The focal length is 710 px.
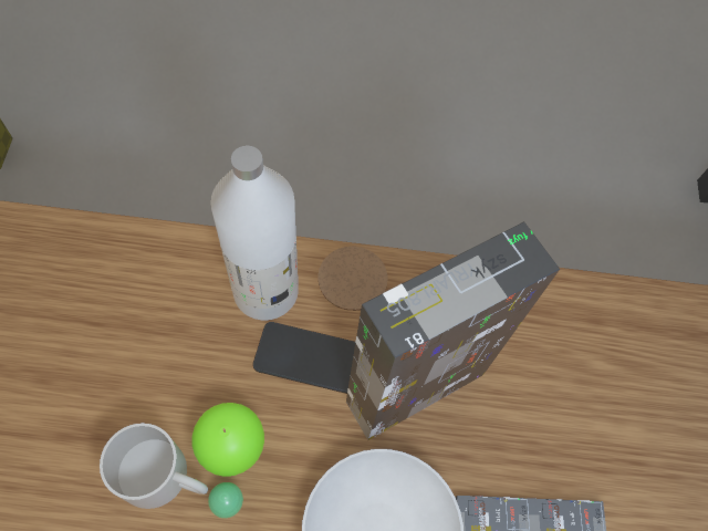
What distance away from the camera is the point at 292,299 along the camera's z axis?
93.4 cm

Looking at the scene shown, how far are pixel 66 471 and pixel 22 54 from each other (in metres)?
1.420

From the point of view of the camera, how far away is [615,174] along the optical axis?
1.819 meters

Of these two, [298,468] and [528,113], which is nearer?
[298,468]

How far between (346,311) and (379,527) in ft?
0.906

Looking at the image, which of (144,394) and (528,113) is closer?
(144,394)

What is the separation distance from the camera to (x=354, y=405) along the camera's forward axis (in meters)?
0.857

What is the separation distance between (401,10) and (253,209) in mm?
1492

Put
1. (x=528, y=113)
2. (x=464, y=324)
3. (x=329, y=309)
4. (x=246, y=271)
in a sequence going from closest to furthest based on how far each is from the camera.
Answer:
1. (x=464, y=324)
2. (x=246, y=271)
3. (x=329, y=309)
4. (x=528, y=113)

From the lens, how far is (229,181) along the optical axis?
0.710 meters

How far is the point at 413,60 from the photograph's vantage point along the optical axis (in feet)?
6.395

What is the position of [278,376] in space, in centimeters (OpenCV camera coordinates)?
(-9.7, 14.2, 90.7)

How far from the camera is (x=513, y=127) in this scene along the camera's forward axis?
186.7 centimetres

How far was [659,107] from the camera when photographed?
6.305 ft

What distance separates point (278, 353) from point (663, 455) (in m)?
0.502

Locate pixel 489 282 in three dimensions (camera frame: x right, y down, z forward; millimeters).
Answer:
(119, 15, 627)

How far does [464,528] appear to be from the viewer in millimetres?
823
